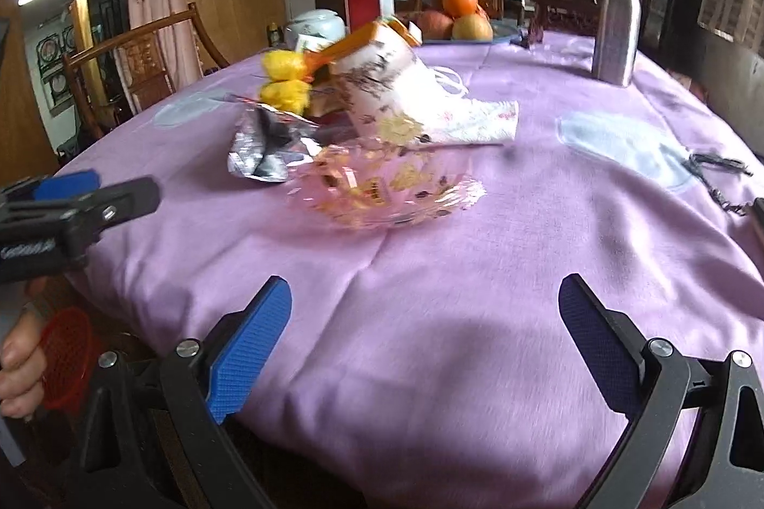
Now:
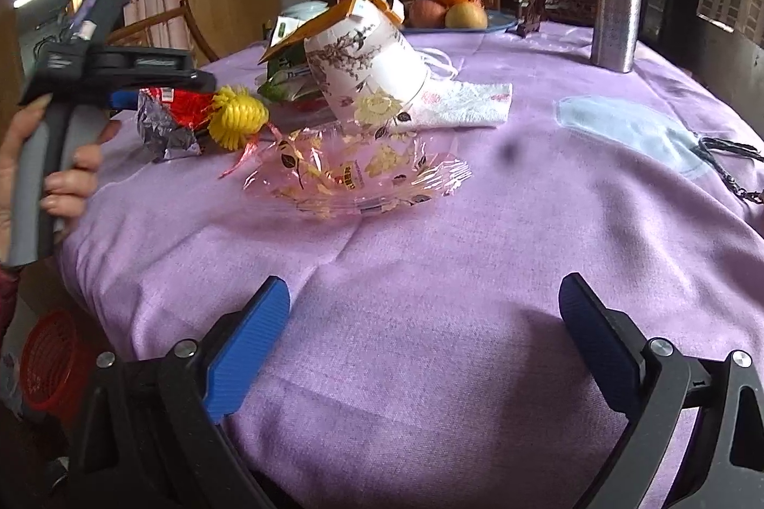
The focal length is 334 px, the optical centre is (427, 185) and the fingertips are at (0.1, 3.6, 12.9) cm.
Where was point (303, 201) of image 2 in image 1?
[340, 214]
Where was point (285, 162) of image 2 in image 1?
[326, 182]
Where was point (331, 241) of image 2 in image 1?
[364, 248]
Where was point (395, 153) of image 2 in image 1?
[417, 170]
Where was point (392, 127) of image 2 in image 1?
[412, 146]
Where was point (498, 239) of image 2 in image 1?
[507, 247]
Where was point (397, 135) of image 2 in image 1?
[415, 151]
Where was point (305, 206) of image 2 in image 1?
[342, 219]
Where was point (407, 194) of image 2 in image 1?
[432, 210]
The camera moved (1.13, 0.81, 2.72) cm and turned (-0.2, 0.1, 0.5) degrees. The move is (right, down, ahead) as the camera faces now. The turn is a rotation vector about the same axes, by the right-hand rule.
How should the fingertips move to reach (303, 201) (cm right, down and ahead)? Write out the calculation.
Same point in image 1: (340, 214)
Lens distortion: too large to triangulate
Depth by eye ≈ 14.9 cm
Right of the camera ≈ -5.8 cm
Down from the camera ≈ 0.7 cm
Offset = (right, down, depth) - fingertips = (-5.8, 0.7, 14.9) - (0.1, 3.6, 12.9) = (-5.9, -2.9, 2.0) cm
Between the fingers? no
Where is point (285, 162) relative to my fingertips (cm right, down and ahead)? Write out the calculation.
Same point in image 1: (326, 182)
Lens distortion: too large to triangulate
Depth by eye ≈ 13.8 cm
Right of the camera ≈ -6.3 cm
Down from the camera ≈ -1.0 cm
Offset = (right, down, depth) - fingertips = (-6.3, -1.0, 13.8) - (0.1, 3.6, 12.9) = (-6.4, -4.6, 0.9) cm
Between the fingers? no
